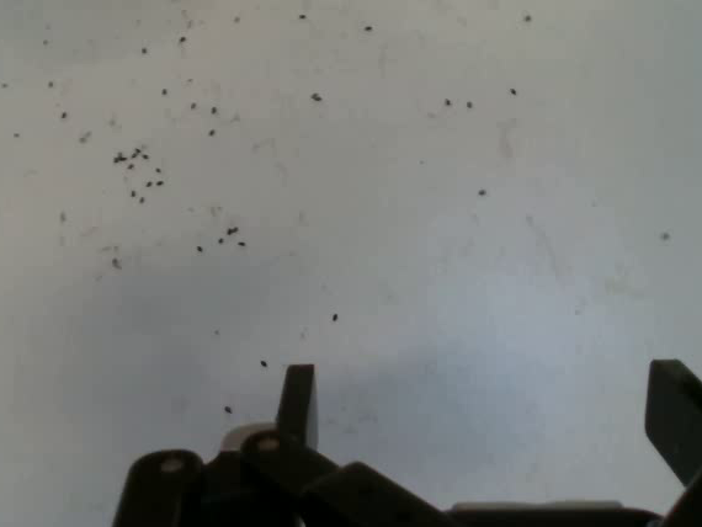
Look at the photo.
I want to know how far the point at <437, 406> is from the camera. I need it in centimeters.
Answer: 29.3 centimeters
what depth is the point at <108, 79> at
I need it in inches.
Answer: 14.5 inches
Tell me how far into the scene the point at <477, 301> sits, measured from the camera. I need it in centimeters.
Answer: 30.5 centimeters
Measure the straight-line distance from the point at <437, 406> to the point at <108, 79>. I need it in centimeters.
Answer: 22.5 centimeters
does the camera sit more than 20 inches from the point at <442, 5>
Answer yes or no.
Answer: no
